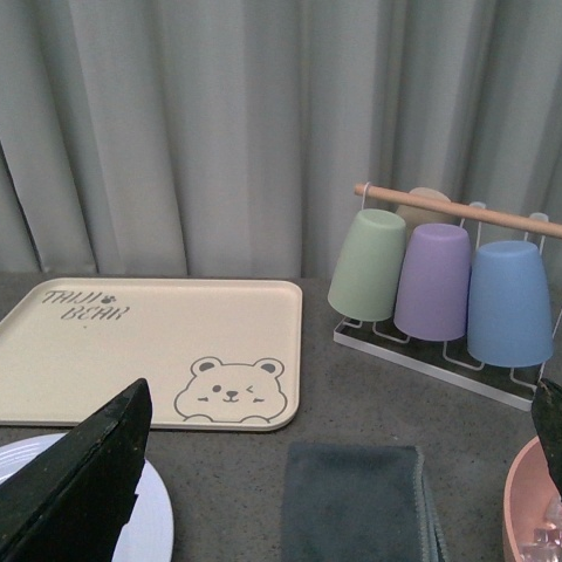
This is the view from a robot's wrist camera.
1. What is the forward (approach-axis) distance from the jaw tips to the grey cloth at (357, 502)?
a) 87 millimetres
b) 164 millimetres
b
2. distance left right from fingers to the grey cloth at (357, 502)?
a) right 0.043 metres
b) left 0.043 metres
a
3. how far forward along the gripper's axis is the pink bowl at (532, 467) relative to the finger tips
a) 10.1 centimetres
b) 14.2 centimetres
b
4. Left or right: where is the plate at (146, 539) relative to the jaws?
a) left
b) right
a
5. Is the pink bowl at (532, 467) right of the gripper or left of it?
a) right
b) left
a
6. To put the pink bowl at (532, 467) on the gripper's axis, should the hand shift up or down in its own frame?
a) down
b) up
a
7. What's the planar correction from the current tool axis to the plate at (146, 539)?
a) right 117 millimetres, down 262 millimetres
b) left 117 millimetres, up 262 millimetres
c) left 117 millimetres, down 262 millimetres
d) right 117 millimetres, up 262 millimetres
c
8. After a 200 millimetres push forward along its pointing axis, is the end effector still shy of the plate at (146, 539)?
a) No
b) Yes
a
